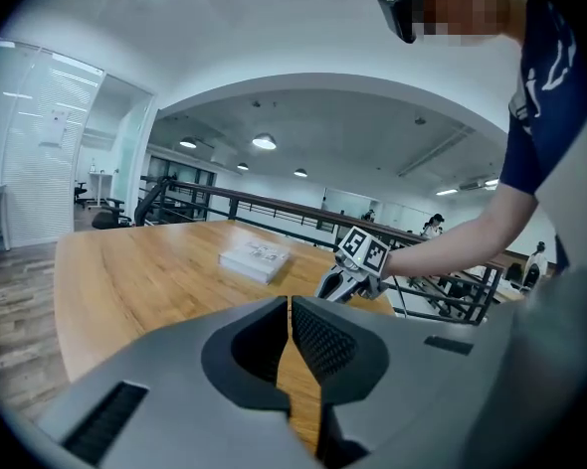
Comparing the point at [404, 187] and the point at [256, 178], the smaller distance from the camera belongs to the point at [404, 187].
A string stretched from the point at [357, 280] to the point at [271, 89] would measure 6.0 feet.
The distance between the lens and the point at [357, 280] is 1.0 feet.
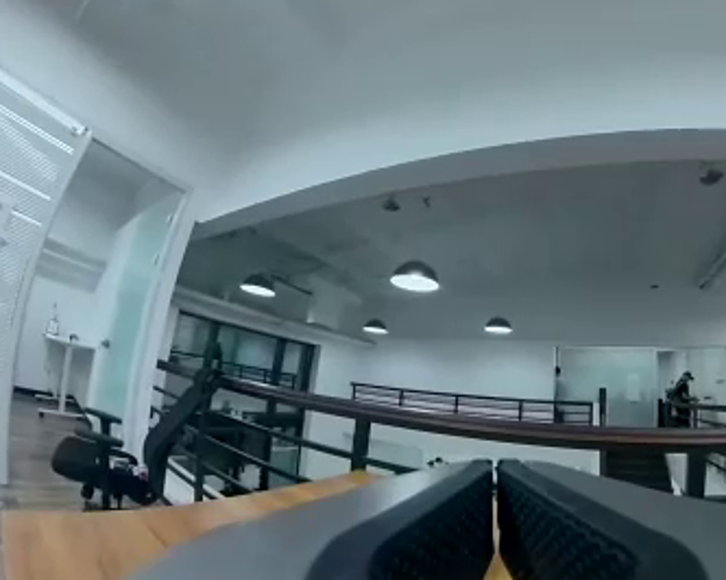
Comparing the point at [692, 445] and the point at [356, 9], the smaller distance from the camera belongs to the point at [692, 445].
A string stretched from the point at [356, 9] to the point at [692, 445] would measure 11.1 feet.
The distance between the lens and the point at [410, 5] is 7.0 feet.
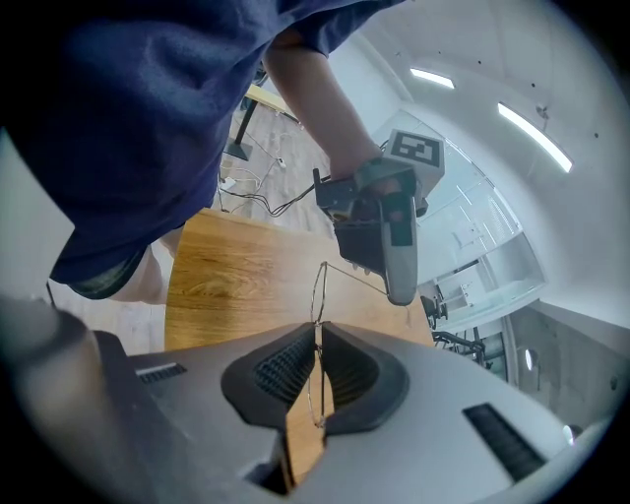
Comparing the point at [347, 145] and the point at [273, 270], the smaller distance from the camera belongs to the point at [347, 145].
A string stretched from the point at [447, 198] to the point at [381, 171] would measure 11.0 feet.
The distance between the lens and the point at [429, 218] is 8.3 feet.
